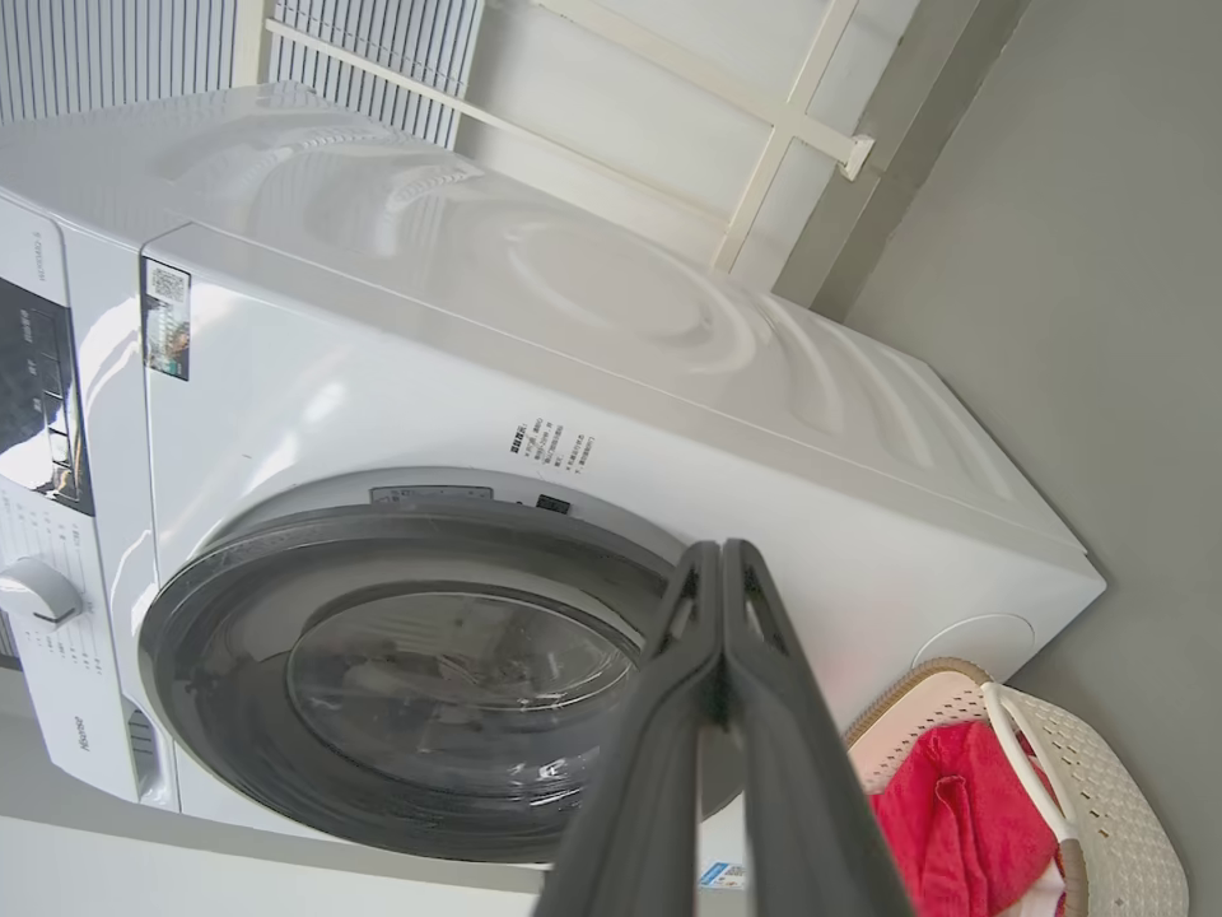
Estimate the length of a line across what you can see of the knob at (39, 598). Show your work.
True span ~ 5.2 cm
Edge pixels: (8, 567), (61, 620)
Span in pixels = sqrt((61 - 8)**2 + (620 - 567)**2) = 75 px
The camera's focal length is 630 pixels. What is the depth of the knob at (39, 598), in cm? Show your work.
Depth = focal length * true span / span in pixels = 630 * 5.2 / 75 = 43.7 cm
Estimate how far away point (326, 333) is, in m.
0.36
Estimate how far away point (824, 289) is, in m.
1.19
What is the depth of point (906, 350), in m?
1.00
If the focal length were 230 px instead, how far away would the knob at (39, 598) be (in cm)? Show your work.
Depth = focal length * true span / span in pixels = 230 * 5.2 / 75 = 15.9 cm
